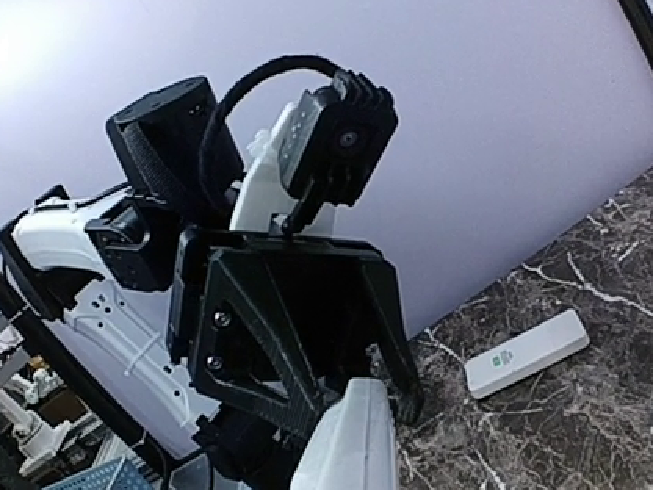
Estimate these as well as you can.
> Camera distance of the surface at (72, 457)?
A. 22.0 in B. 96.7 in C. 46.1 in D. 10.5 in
C
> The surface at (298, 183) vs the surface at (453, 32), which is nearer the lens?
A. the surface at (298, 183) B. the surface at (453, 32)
A
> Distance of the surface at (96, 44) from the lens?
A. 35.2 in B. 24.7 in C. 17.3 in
B
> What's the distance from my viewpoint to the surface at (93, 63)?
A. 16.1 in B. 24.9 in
B
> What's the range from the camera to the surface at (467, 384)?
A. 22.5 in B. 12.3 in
A
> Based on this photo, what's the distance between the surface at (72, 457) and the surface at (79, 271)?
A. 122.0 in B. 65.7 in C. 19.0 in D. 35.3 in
D
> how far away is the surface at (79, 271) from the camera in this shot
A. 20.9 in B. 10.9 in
A
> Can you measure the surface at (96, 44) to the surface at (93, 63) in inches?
1.0 in
